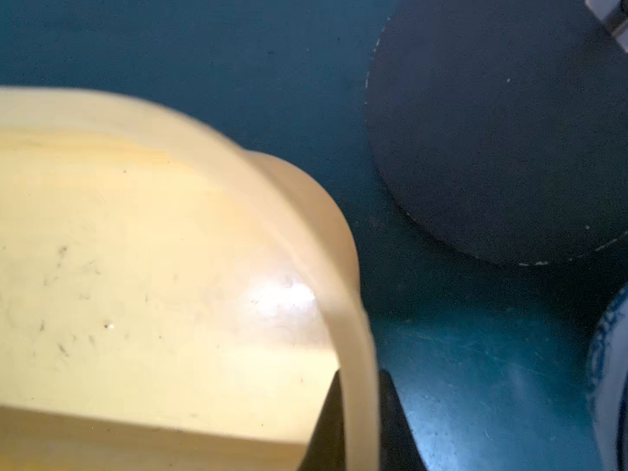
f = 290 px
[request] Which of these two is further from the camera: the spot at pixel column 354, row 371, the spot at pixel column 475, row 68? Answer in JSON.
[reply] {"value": "spot at pixel column 475, row 68"}
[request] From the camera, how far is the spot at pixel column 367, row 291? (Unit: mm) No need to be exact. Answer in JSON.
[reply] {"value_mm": 137}
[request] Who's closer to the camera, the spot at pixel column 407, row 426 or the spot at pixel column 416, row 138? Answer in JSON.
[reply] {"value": "spot at pixel column 407, row 426"}
